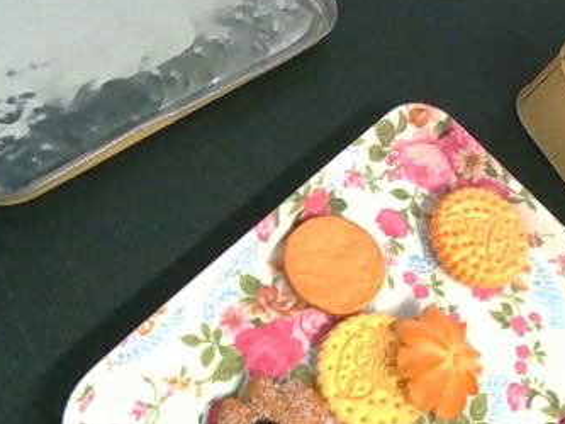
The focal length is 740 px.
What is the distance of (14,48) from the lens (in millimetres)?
320

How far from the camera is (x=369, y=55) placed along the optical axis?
1.203 ft

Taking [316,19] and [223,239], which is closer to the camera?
[223,239]

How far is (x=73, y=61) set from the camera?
12.73 inches

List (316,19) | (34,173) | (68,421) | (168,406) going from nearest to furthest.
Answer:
(68,421), (168,406), (34,173), (316,19)

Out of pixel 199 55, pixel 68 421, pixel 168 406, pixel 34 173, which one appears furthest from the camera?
pixel 199 55

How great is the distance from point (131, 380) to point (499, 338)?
0.15 metres

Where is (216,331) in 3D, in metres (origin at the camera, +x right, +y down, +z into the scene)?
(-0.023, 0.045, 0.293)

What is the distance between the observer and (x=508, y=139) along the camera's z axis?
36.6 cm

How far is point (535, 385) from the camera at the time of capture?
12.31 inches

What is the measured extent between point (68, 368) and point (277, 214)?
0.09m

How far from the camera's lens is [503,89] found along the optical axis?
1.248 feet

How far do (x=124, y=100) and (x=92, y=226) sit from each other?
0.182 feet

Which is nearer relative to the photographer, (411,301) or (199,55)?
(411,301)

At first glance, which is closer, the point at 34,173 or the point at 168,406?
the point at 168,406

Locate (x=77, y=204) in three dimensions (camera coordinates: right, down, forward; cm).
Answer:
(-7.6, -0.4, 30.4)

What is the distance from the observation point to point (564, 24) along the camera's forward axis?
41.2 cm

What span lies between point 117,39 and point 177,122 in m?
0.04

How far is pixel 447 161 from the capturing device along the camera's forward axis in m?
0.35

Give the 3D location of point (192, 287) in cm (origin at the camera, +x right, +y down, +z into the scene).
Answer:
(-3.1, 2.7, 28.6)

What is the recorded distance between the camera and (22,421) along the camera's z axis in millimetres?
271

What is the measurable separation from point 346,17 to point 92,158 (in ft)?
0.48

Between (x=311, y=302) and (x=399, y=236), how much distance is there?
0.06 m
